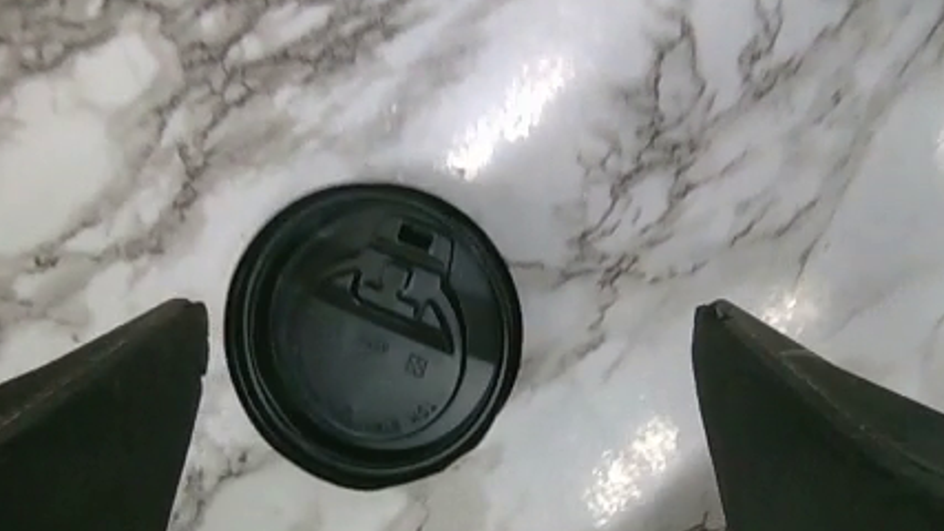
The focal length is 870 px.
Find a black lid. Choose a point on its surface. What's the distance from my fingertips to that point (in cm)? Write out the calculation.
Where the fingertips would meet: pixel (446, 321), depth ≈ 14.9 cm
Black lid: pixel (372, 328), depth ≈ 27.2 cm
Forward = object depth - fingertip depth = 27.2 - 14.9 = 12.3 cm
Right of the fingertips ≈ -2.8 cm
Down from the fingertips ≈ 1.8 cm
Straight-line distance = √(forward² + right² + down²) = √(12.3² + (-2.8)² + 1.8²) = 12.7 cm
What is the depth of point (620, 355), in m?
0.285
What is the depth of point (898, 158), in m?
0.265
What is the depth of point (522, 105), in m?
0.281
